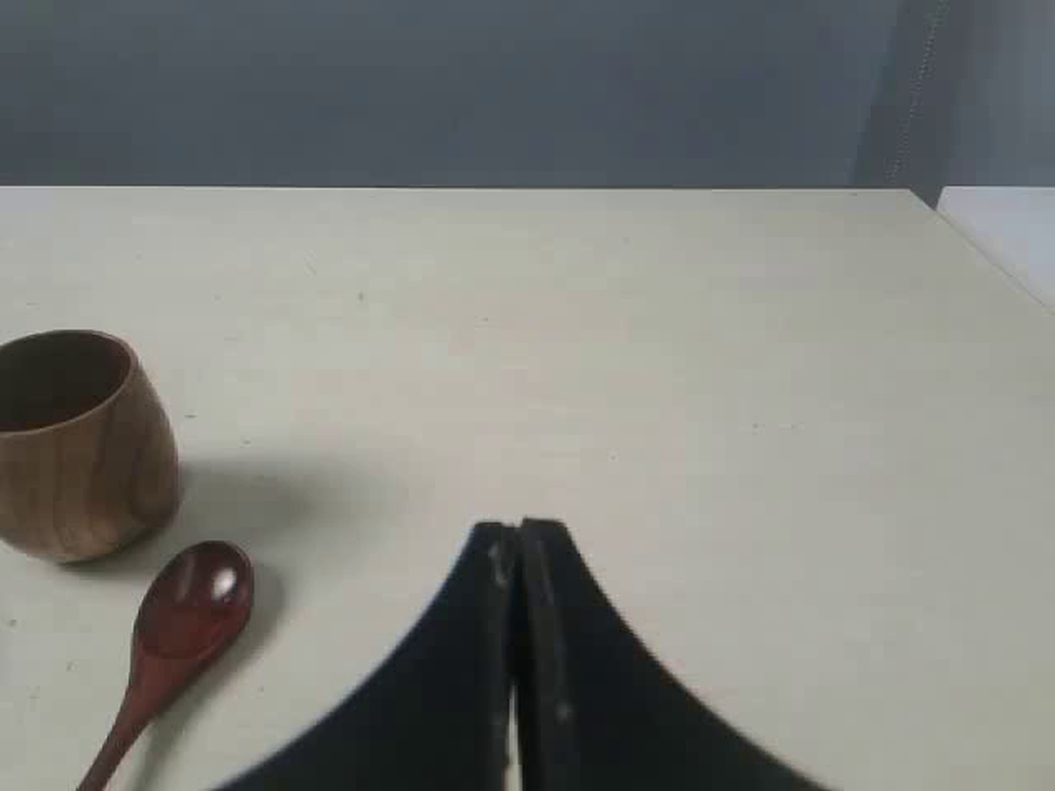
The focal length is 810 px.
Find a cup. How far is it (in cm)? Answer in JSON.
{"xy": [89, 477], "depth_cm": 30.4}
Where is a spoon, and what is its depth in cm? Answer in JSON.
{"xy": [195, 608], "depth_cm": 30.1}
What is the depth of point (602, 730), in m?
0.067
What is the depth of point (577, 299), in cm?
53.0
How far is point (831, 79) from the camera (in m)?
0.911
